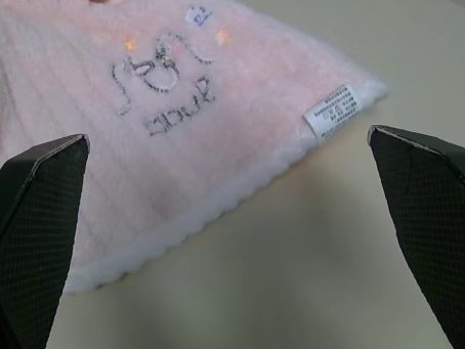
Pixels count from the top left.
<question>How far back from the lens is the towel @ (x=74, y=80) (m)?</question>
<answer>0.186 metres</answer>
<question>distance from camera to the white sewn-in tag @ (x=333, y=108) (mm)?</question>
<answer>190 millimetres</answer>
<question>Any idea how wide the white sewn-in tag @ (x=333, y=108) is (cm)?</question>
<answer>1.4 centimetres</answer>
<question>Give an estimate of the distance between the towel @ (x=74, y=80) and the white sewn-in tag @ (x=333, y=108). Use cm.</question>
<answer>12.1 centimetres</answer>
